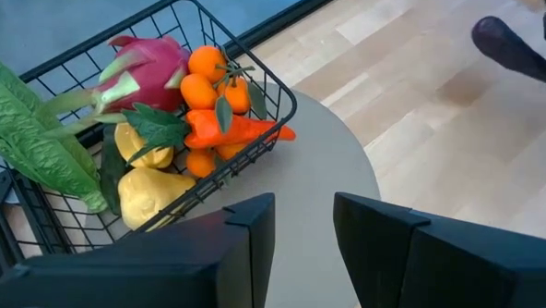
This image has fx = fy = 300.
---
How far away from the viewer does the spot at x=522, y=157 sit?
Approx. 40.5 centimeters
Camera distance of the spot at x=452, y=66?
Approx. 46.9 centimeters
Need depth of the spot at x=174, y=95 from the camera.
Approx. 32.5 centimeters
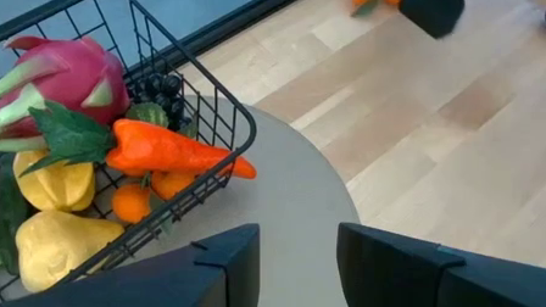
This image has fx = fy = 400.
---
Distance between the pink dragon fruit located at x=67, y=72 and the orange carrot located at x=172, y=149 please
Approx. 10.2 centimeters
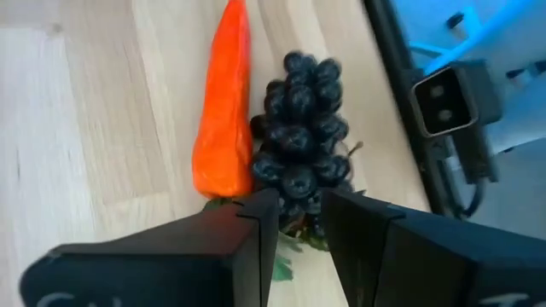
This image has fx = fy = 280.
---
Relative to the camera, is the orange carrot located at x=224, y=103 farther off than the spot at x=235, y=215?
Yes
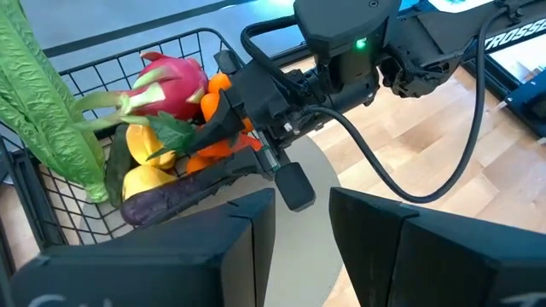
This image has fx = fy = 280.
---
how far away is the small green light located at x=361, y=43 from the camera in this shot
Approx. 19.6 centimeters
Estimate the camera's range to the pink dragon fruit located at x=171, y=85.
Approx. 33.0 centimeters
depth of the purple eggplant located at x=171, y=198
Approx. 30.4 centimeters
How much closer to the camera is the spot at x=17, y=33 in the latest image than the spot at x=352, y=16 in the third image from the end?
30.1 centimeters
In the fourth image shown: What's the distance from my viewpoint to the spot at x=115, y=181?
Approx. 37.1 centimeters
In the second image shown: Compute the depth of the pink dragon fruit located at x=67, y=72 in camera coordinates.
Approx. 31.0 centimeters
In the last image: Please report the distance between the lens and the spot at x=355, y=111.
Approx. 53.6 centimeters
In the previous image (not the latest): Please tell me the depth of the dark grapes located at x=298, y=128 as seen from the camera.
Approx. 15.6 centimeters
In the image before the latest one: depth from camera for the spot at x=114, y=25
Approx. 20.7 centimeters
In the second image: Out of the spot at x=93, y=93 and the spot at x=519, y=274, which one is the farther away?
The spot at x=93, y=93
